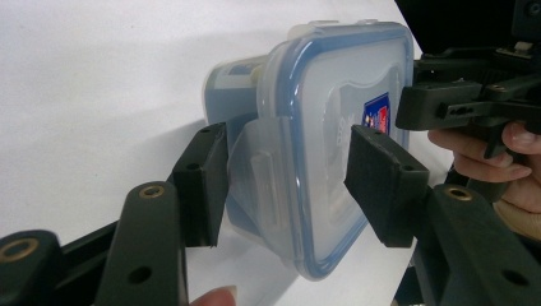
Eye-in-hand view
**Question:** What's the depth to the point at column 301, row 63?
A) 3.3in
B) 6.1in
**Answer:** A) 3.3in

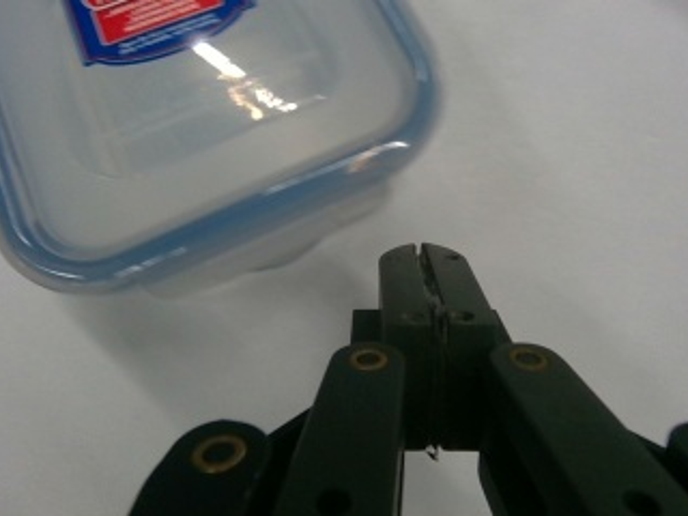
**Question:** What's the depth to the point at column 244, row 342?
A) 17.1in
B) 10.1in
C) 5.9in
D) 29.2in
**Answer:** C) 5.9in

